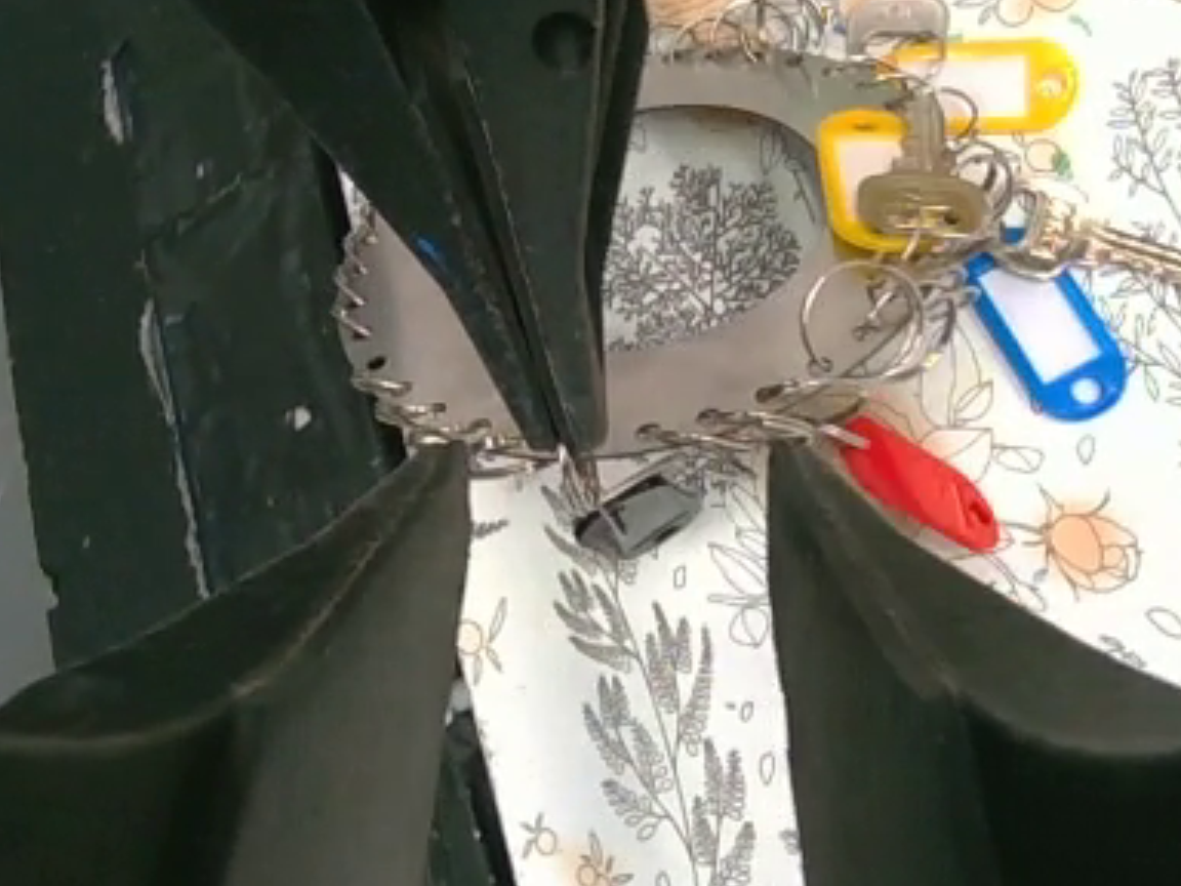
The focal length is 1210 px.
Query: To pick up the blue tag, how wide is it across?
Result: 2.2 cm.
Query: Tell me the distance between the blue tag at (1065,355) and the bare silver key at (1065,238).
Result: 2.7 cm.
Query: Measure the blue tag for me, longest side.
Result: 3.7 cm.
Query: Estimate the distance between the camera and the bare silver key at (1065,238).
Result: 27.8 cm.
